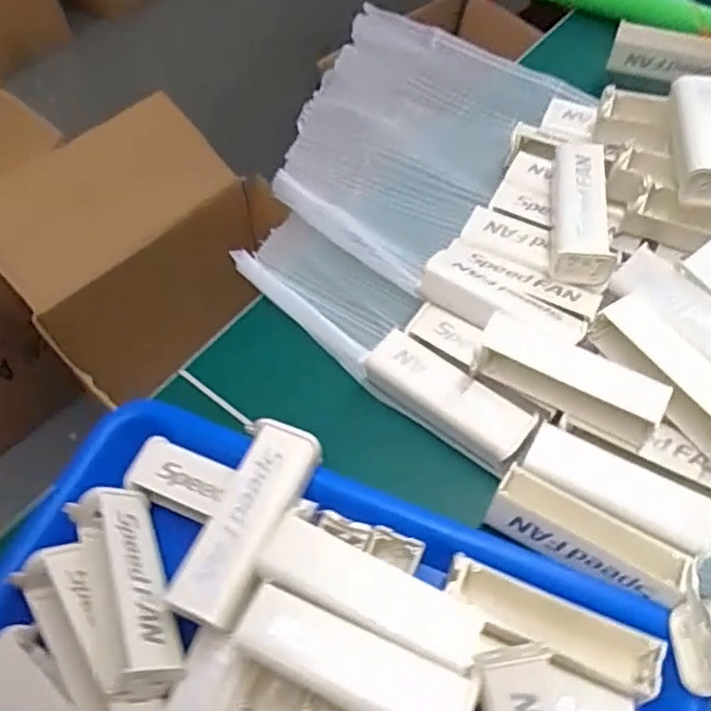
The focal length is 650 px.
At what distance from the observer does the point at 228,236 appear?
88.5 cm

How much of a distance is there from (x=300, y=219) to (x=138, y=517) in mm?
239

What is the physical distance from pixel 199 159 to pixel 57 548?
769mm

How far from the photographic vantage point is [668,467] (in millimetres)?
351

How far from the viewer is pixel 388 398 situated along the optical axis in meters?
0.397

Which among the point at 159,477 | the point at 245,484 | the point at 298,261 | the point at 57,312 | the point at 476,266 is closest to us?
the point at 245,484

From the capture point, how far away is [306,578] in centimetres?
29.1

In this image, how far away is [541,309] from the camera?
15.65 inches

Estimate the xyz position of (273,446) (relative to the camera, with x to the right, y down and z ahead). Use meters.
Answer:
(-0.043, 0.047, 0.331)

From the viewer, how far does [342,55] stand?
535 millimetres

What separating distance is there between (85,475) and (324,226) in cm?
23.0

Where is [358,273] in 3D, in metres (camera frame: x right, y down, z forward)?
(0.001, -0.056, 0.454)

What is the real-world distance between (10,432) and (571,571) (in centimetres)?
107.8

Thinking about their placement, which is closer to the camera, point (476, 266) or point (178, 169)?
point (476, 266)

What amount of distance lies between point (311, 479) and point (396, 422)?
75mm

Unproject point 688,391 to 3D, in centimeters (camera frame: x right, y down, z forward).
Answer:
(17.5, 2.0, 34.6)

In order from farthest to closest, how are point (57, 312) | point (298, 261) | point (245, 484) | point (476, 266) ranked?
point (57, 312) > point (298, 261) > point (476, 266) > point (245, 484)

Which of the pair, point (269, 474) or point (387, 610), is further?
point (269, 474)

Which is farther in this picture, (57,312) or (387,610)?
(57,312)

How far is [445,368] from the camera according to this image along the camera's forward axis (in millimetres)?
384

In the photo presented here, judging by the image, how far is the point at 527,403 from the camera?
37.3 centimetres

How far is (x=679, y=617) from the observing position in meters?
0.300

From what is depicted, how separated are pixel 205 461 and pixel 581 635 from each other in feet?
0.711
